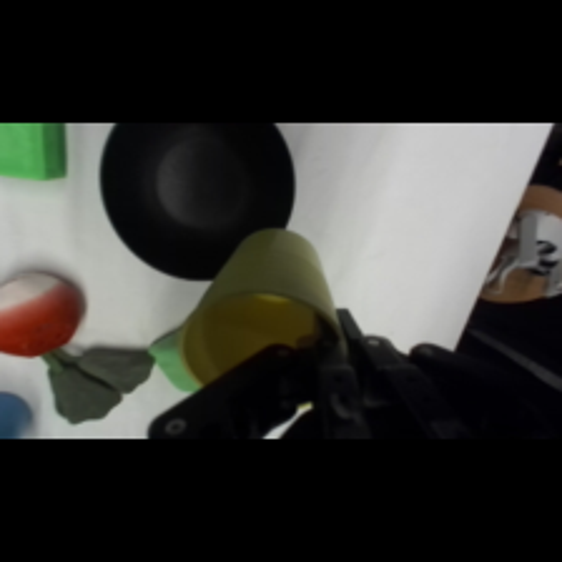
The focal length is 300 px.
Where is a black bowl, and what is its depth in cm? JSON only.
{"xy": [181, 196], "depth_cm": 32.9}
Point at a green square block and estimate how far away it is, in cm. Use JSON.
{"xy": [28, 151], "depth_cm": 24.5}
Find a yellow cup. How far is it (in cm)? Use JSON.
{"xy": [274, 289], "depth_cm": 12.0}
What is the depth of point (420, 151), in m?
0.389
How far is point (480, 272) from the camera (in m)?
0.492
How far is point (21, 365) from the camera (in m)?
0.344
